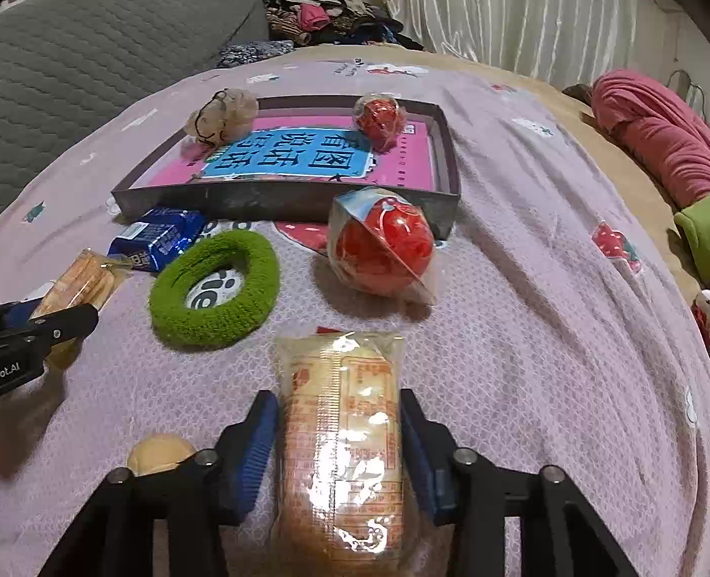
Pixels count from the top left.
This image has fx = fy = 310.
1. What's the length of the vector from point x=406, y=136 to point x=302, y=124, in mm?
Best guess: 126 mm.
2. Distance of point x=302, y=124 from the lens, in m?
0.338 m from the camera.
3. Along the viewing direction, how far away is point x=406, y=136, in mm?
312 mm.
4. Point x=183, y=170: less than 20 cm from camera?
No.
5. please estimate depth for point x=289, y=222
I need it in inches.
Roughly 8.5 in from the viewpoint.
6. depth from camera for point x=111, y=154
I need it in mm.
Roughly 337 mm from the viewpoint.
